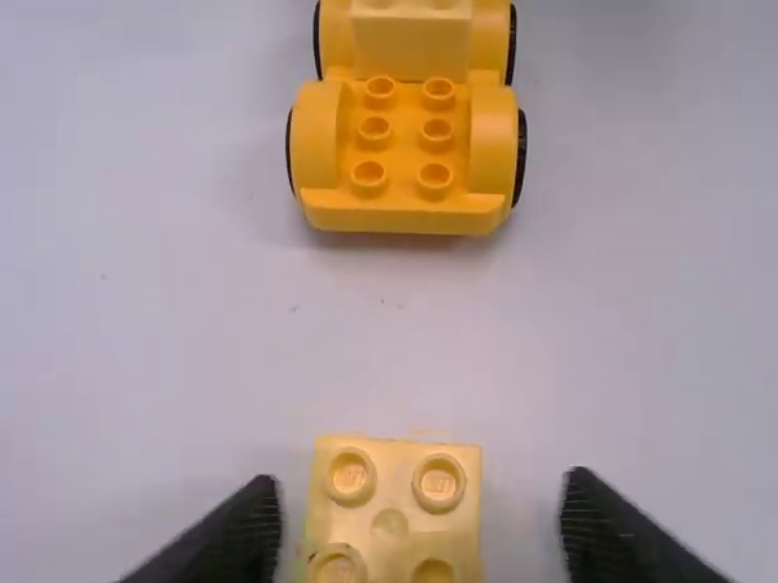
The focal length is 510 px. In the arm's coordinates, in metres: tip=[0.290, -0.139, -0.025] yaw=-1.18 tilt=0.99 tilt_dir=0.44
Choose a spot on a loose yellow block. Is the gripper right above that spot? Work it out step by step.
Loose yellow block: pixel (390, 525)
Where the gripper would land: (423, 499)
Offset right in the picture ≈ -0.005 m
Offset up in the picture ≈ -0.005 m
Picture right, in the arm's axes = (cos(yaw), sin(yaw)) = (cos(-1.18), sin(-1.18)) = (0.381, -0.925)
Picture up, in the arm's axes = (-sin(yaw), cos(yaw)) = (0.925, 0.381)
Move = offset right · picture right + offset up · picture up = -0.005 · (0.381, -0.925) + (-0.005) · (0.925, 0.381) = (-0.007, 0.003) m
Goal = tip + move = (0.290, -0.139) + (-0.007, 0.003) = (0.283, -0.136) m
Length of the move = √((-0.007)² + 0.003²) = 0.008 m
Lined up (within 0.02 m)? 0.008 < 0.02, so yes
